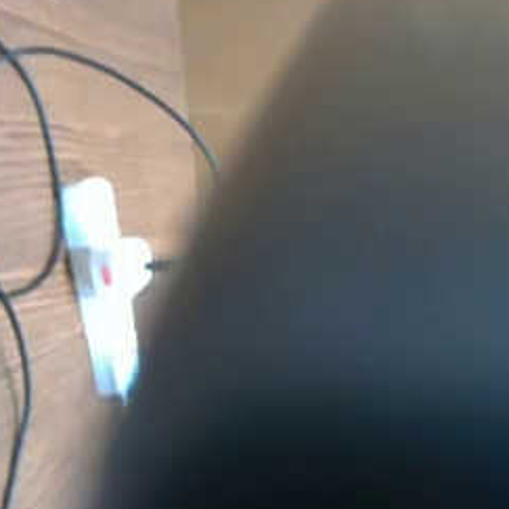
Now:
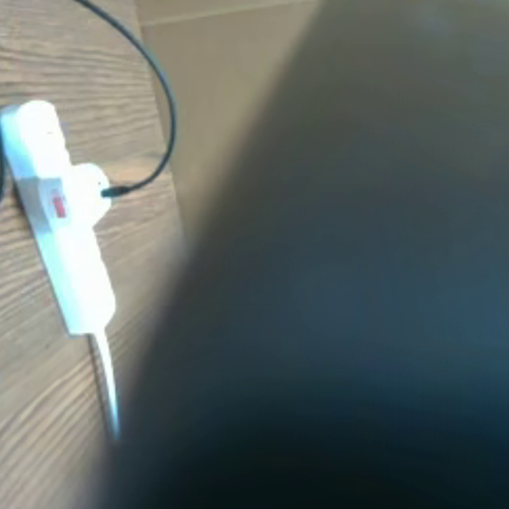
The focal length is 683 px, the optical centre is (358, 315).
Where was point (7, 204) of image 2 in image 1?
[58, 270]
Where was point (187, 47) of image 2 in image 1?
[230, 136]
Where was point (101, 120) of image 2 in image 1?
[148, 198]
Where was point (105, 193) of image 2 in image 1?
[148, 266]
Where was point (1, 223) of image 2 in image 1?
[51, 287]
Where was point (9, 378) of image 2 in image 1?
[42, 432]
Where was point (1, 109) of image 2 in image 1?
[64, 184]
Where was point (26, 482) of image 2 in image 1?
out of view
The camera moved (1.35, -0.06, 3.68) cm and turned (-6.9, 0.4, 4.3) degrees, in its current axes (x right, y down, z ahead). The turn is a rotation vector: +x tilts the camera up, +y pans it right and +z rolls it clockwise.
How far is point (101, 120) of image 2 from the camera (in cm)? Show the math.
Match in image 1: (148, 198)
Lens distortion: small
Corrected for the turn = (148, 198) rotated by (6.9, -0.4, -4.3) degrees = (125, 128)
Disparity in x = 125 − 101 = 24 px
Pixels from centre = 125 − 358 = -233 px
Depth = (focal length × move right − pixels from centre × move ahead) ÷ disparity = (683 × 1.35 − (-233) × 3.68) ÷ 24 = (922.05 − (-857.44)) ÷ 24 = 1779.49 ÷ 24 = 74.1 cm
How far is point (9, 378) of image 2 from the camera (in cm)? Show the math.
Match in image 1: (42, 432)
Lens distortion: small
Corrected for the turn = (42, 432) rotated by (6.9, -0.4, -4.3) degrees = (48, 372)
Disparity in x = 48 − 9 = 39 px
Pixels from centre = 48 − 358 = -310 px
Depth = (focal length × move right − pixels from centre × move ahead) ÷ disparity = (683 × 1.35 − (-310) × 3.68) ÷ 39 = (922.05 − (-1140.8)) ÷ 39 = 2062.85 ÷ 39 = 52.9 cm
